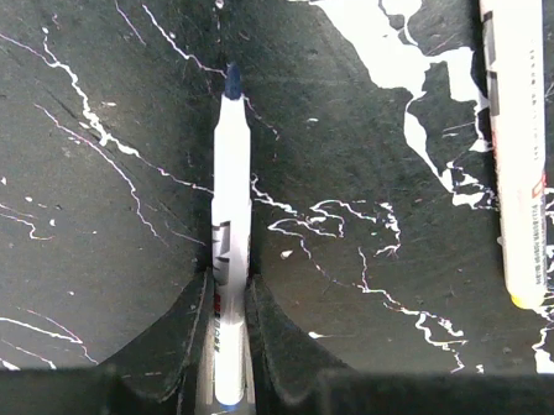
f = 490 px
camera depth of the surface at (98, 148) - 4.5 in
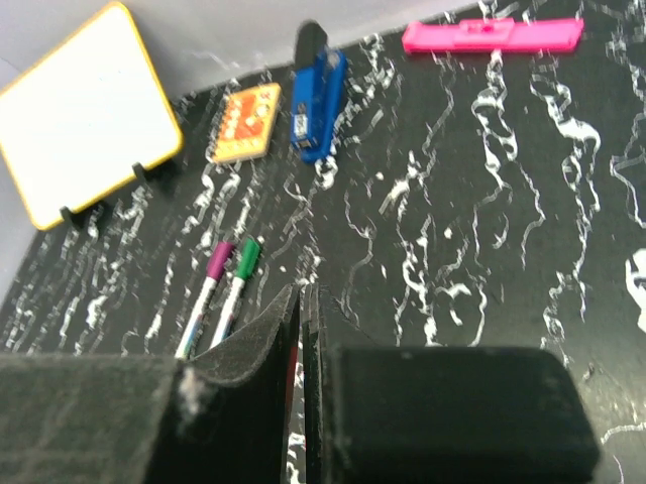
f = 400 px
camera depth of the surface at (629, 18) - 12.3 in
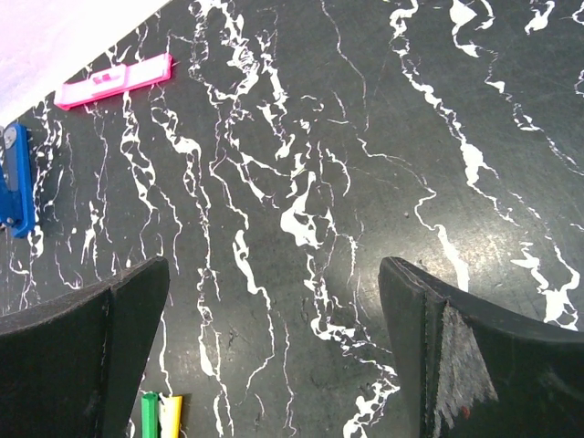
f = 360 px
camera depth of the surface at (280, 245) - 10.8 in
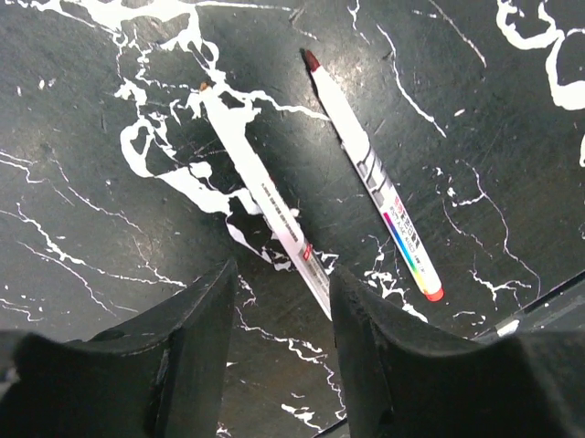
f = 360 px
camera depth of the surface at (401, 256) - 7.0 in
